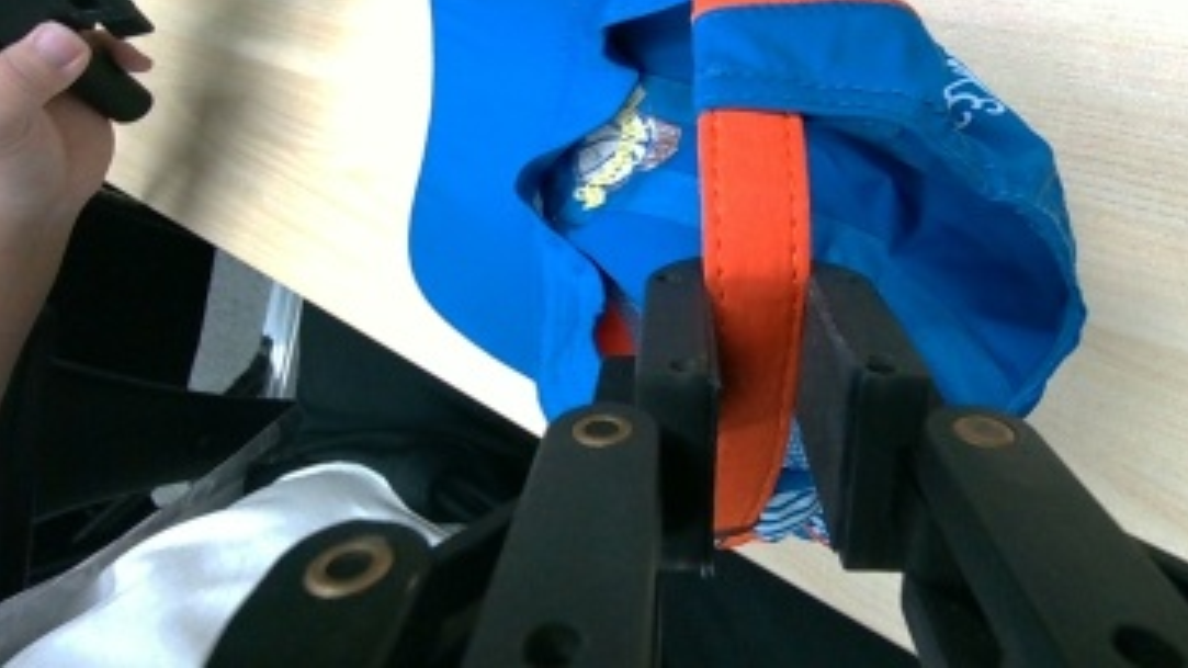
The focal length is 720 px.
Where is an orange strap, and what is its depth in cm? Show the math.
Pixel: (755, 231)
Edges: (751, 112), (768, 496)
Size in the image = sqrt((768 - 751)**2 + (496 - 112)**2) = 384 px
Actual size ~ 6.0 cm
Distance = focal length * actual size / size in the image = 720 * 6.0 / 384 = 11.2 cm
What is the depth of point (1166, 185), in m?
0.176
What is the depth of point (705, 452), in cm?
7.8
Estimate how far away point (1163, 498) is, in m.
0.176
